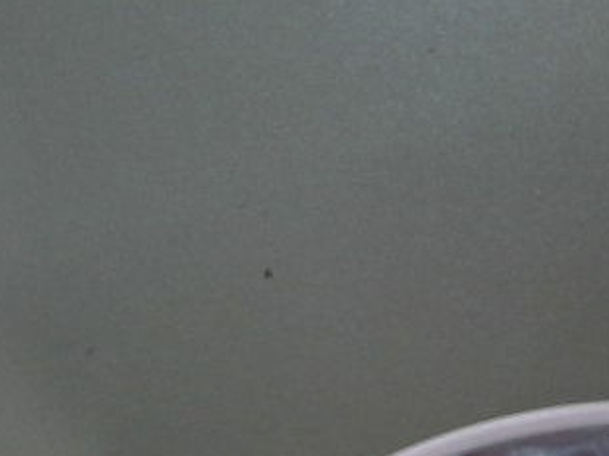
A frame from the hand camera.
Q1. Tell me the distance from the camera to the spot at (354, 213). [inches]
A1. 9.6

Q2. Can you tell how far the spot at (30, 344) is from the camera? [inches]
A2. 10.1

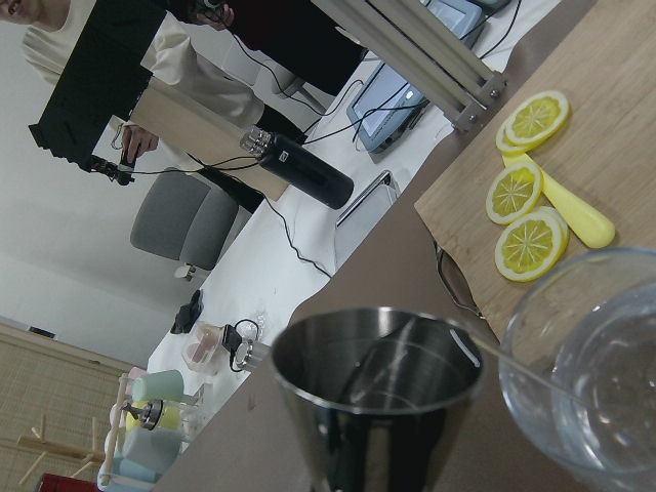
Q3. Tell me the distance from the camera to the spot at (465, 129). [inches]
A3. 21.1

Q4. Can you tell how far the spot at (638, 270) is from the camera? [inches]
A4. 5.7

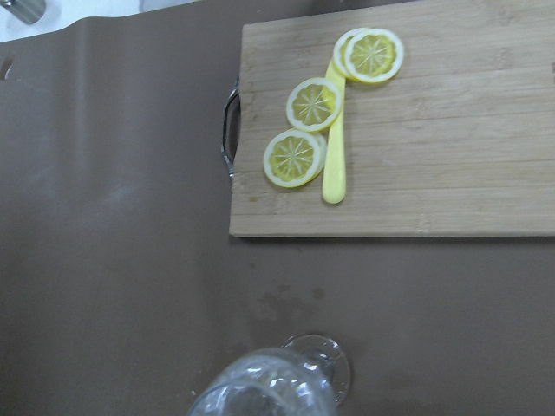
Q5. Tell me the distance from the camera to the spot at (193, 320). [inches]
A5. 16.3

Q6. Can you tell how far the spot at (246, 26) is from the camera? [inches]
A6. 18.0

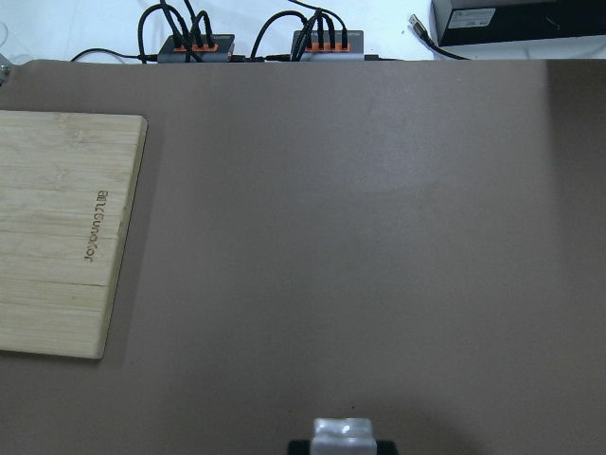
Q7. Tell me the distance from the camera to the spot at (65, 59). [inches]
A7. 24.3

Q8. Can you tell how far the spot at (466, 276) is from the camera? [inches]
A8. 15.6

